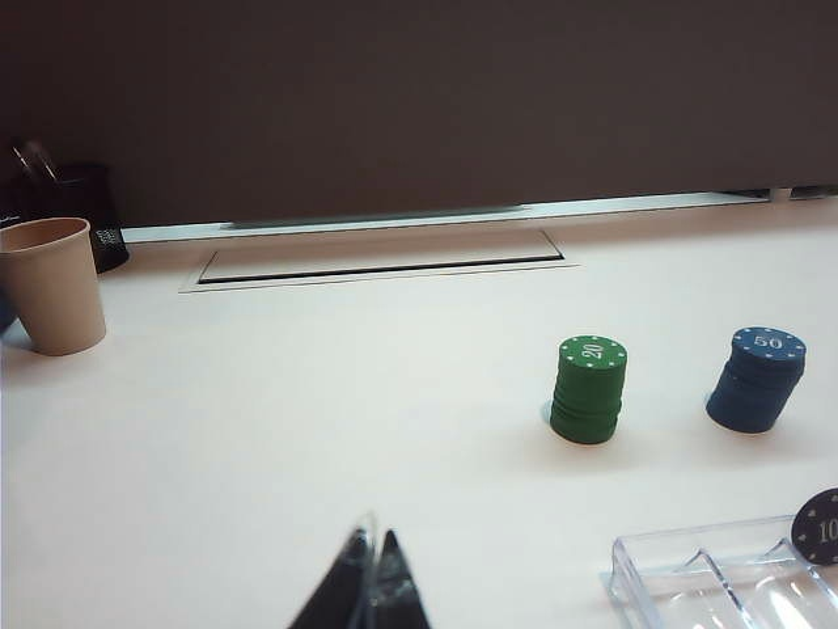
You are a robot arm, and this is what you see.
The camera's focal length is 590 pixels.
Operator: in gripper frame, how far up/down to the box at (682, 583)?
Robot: 6.1 in down
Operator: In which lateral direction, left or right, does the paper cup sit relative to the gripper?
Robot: left
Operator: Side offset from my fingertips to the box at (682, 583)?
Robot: 4.8 in right
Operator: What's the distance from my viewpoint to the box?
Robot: 10.5 in
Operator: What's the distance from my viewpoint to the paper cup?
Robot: 17.3 in
